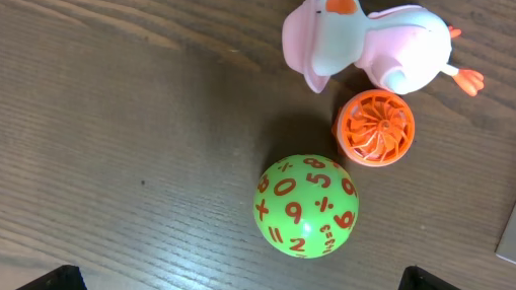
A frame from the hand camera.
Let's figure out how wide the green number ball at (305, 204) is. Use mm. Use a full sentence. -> The width across the green number ball at (305, 204) works out to 61 millimeters.
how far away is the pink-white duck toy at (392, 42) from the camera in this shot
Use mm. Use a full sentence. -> Measured from the camera, the pink-white duck toy at (392, 42) is 196 millimeters away.
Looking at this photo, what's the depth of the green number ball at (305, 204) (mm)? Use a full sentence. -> The range from the camera to the green number ball at (305, 204) is 182 millimeters.
